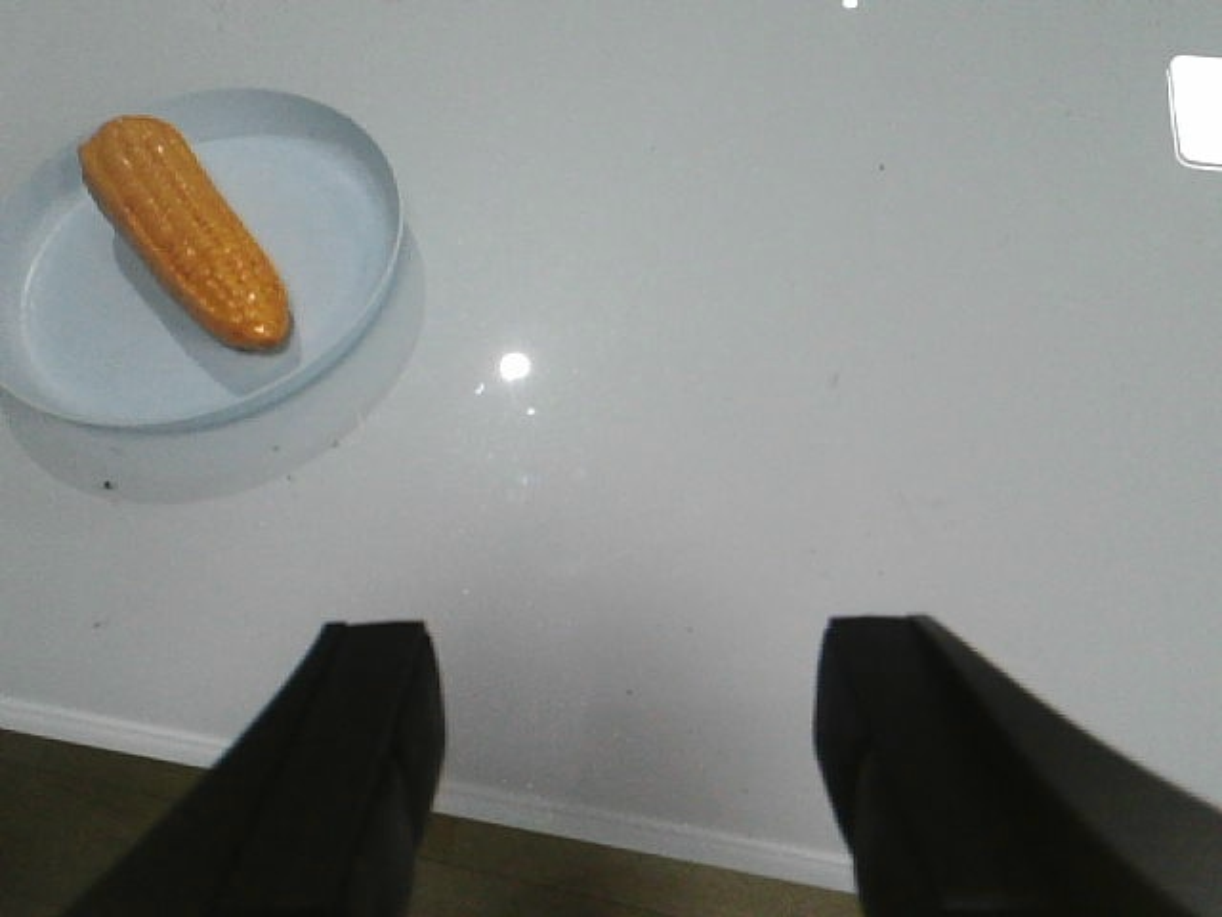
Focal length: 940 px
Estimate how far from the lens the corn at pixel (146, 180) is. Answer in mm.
392 mm, roughly.
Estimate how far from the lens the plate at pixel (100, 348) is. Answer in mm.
401 mm, roughly.
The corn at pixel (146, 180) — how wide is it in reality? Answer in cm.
I'd say 4.0 cm.
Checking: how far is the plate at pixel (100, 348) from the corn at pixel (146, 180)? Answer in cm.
About 7.3 cm.
